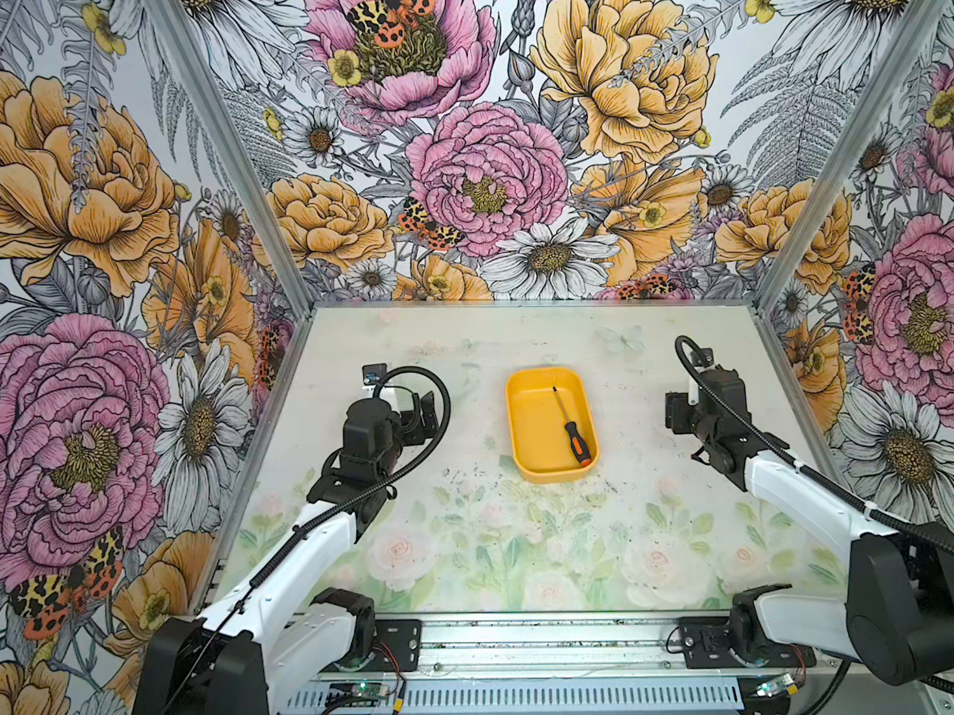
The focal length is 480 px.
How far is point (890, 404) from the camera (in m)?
0.867
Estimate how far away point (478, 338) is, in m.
1.168
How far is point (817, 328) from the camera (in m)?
1.073
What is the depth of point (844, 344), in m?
0.986
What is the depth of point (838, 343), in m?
1.003
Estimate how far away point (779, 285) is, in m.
1.206
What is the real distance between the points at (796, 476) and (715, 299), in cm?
80.1
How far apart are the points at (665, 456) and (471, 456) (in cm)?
39.1
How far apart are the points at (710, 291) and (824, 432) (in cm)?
42.8
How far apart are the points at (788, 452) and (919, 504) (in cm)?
40.4
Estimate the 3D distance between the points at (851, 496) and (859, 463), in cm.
55.8
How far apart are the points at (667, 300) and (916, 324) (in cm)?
55.6
